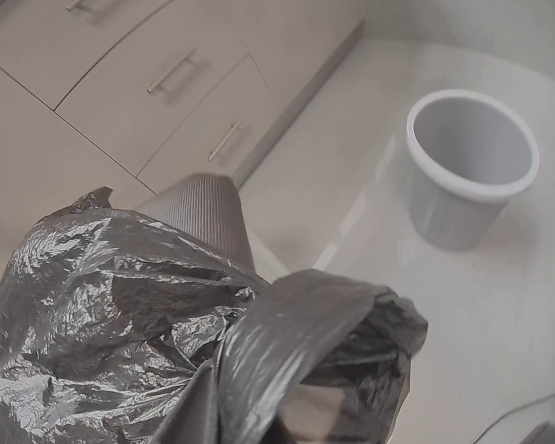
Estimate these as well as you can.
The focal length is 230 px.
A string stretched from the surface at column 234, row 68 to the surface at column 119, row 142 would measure 35.5 cm.
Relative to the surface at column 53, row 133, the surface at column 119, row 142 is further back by 11.2 cm.
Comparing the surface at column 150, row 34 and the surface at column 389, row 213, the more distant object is the surface at column 389, row 213.
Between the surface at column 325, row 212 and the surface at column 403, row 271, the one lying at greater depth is the surface at column 325, row 212.
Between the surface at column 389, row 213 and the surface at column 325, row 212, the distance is 16.5 cm.
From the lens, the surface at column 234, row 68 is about 55.2 cm away.
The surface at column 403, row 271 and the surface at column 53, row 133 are 76.1 cm apart.
